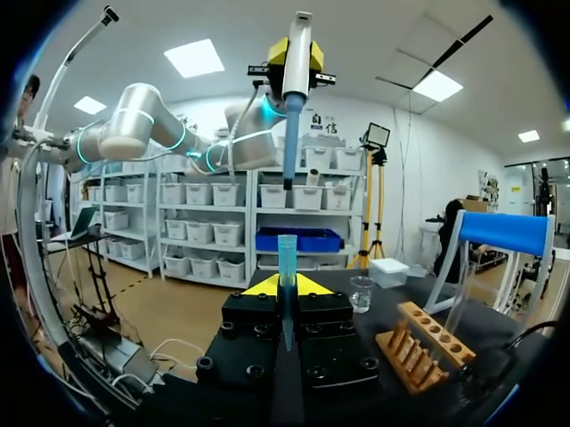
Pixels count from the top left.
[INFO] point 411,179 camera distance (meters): 2.39
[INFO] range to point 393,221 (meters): 2.39
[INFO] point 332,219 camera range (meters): 2.41
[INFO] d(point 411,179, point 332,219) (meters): 1.40
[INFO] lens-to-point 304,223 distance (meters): 2.41
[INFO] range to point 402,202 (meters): 2.39
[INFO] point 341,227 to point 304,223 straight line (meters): 0.50
